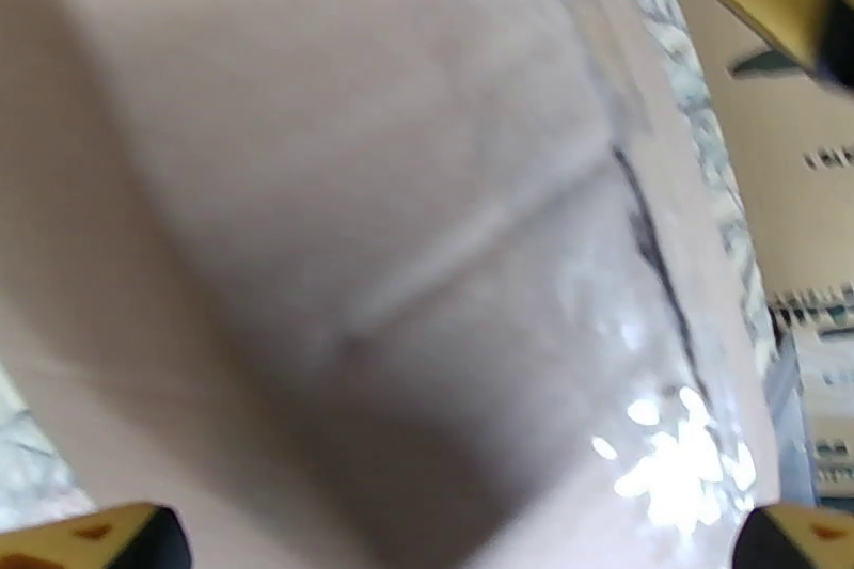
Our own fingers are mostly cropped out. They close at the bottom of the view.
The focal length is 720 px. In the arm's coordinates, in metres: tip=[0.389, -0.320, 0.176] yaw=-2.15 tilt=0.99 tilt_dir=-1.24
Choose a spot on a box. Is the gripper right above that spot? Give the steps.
Box: at (201, 203)
Where the gripper would land: (90, 426)
Gap right in the picture ≈ -0.036 m (measured parallel to the ground, though from here the point appears right of the landing spot)
Gap up in the picture ≈ 0.040 m
Picture right, in the arm's axes = (cos(yaw), sin(yaw)) = (cos(-2.15), sin(-2.15)) = (-0.547, -0.837)
Picture up, in the arm's axes = (-sin(yaw), cos(yaw)) = (0.837, -0.547)
Move = gap right × picture right + gap up × picture up = -0.036 × (-0.547, -0.837) + 0.040 × (0.837, -0.547) = (0.053, 0.008) m
New position = tip + move = (0.389, -0.320) + (0.053, 0.008) = (0.442, -0.312) m
Length of the move = √(0.053² + 0.008²) = 0.054 m
Lined up (within 0.02 m)? 0.054 ≥ 0.02, so no
